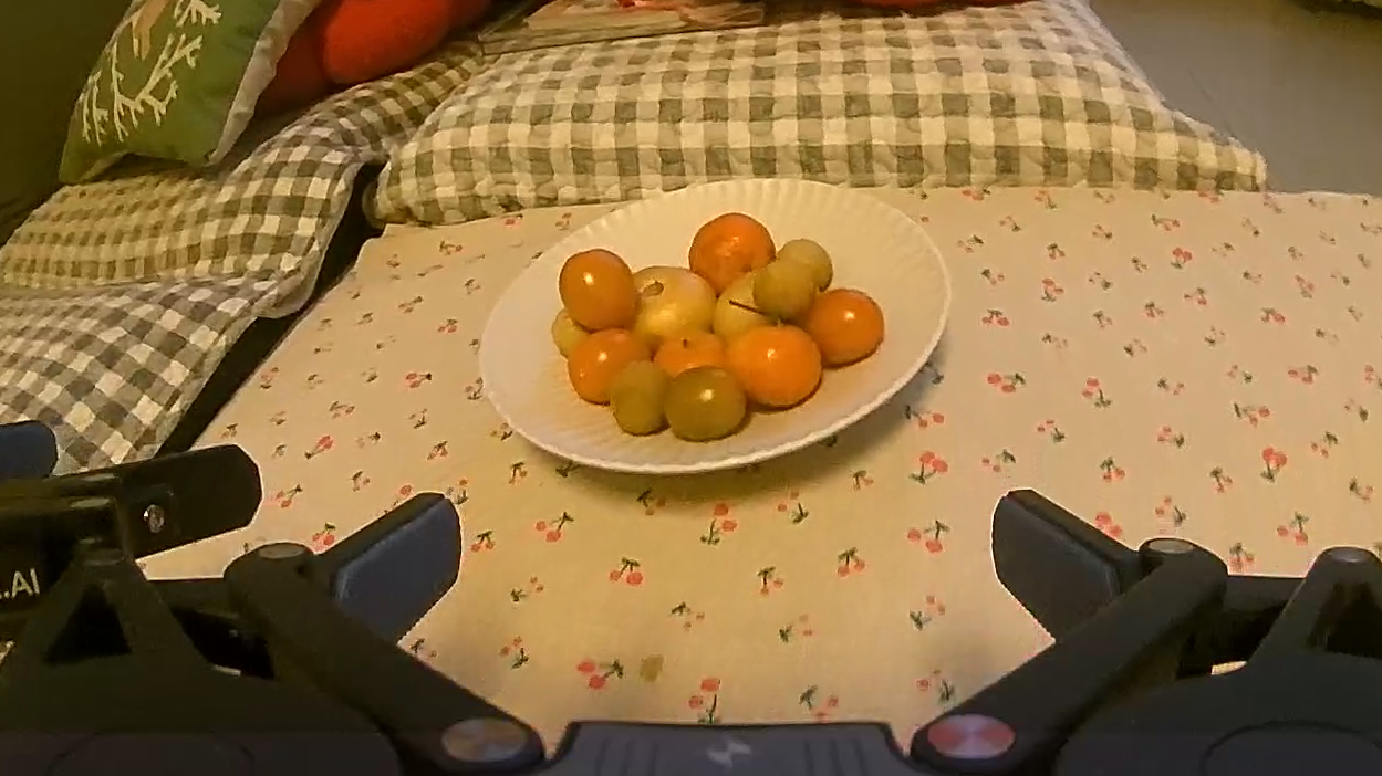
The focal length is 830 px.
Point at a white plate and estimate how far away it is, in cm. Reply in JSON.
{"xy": [883, 252], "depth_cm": 38.7}
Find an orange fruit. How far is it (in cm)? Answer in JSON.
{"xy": [778, 367], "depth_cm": 31.8}
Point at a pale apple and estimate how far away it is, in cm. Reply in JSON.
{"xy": [674, 297], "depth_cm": 36.9}
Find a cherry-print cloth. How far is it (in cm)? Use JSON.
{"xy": [1264, 377], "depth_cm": 32.6}
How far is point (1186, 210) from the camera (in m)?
0.435
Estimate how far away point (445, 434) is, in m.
0.384
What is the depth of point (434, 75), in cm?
70.1
